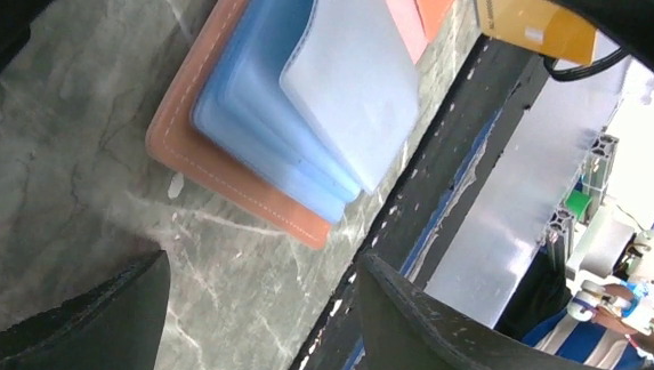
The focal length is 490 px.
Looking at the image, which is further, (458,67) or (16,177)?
(458,67)

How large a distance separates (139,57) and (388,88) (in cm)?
9.1

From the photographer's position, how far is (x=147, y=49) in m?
0.12

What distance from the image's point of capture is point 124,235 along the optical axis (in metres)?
0.13

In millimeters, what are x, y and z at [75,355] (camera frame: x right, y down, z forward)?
(-43, 29, 80)

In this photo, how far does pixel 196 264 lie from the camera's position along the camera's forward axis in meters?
0.16

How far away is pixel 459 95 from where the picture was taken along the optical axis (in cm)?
27.3

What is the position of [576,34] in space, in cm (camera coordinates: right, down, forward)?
(10.2, -6.2, 21.5)

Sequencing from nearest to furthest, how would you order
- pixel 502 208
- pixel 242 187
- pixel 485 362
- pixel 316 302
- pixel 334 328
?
pixel 485 362 < pixel 242 187 < pixel 316 302 < pixel 334 328 < pixel 502 208

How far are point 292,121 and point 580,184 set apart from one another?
0.76 metres

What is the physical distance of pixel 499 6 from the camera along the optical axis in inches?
9.08

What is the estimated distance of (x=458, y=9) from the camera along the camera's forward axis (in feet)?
0.77

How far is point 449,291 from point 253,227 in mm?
292

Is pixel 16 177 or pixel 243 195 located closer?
pixel 16 177

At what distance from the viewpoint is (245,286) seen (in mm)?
191

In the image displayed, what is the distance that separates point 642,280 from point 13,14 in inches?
43.25

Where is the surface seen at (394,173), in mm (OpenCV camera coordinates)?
(33, -6, 252)

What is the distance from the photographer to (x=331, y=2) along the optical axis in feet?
0.44

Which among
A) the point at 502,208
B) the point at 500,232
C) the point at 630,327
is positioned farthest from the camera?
the point at 630,327

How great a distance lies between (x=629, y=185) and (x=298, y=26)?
238.4cm

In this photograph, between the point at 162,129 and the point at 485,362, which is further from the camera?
the point at 162,129

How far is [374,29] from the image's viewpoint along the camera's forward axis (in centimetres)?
15.8
